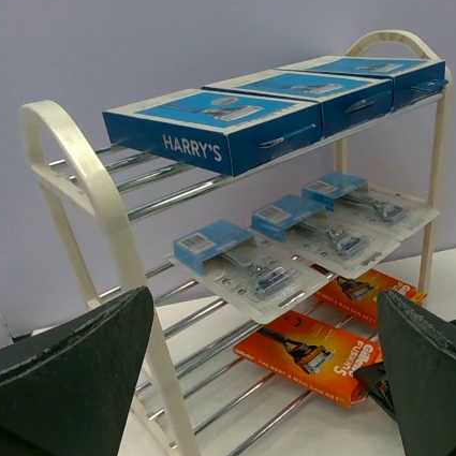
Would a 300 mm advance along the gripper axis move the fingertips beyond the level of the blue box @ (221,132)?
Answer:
Yes.
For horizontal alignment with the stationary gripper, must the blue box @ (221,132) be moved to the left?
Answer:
No.
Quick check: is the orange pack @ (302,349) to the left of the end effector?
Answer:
No.
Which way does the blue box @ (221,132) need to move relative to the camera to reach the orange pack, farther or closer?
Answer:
farther
